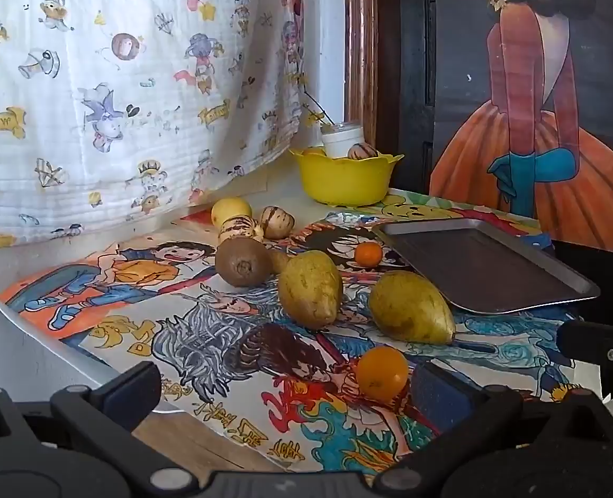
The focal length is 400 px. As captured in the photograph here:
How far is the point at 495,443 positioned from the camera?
70 millimetres

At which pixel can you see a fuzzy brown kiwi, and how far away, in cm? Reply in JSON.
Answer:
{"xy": [241, 265], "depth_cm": 36.1}

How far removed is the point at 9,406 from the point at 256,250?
31.0cm

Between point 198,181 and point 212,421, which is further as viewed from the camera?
point 198,181

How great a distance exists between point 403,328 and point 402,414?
3.06 inches

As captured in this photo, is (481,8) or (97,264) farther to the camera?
(481,8)

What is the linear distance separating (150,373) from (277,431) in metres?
0.104

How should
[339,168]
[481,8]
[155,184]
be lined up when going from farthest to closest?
[481,8] → [339,168] → [155,184]

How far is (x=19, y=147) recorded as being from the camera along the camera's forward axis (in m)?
0.292

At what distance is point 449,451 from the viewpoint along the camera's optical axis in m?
0.064

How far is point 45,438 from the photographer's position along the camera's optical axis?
0.072 m

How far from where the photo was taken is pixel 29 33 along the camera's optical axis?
0.878 feet

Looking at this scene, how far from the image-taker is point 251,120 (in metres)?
0.644

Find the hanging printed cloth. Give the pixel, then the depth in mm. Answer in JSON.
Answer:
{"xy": [71, 61], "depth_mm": 316}

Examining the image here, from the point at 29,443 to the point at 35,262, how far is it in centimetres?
39.1

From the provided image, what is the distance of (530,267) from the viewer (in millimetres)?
456

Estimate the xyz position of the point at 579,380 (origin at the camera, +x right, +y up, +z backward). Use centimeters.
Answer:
(20.7, -9.5, -23.0)

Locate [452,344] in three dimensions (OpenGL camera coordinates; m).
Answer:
(0.120, -0.077, -0.299)

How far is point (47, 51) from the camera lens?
11.43 inches

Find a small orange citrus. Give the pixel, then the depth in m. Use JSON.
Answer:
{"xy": [382, 373], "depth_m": 0.225}
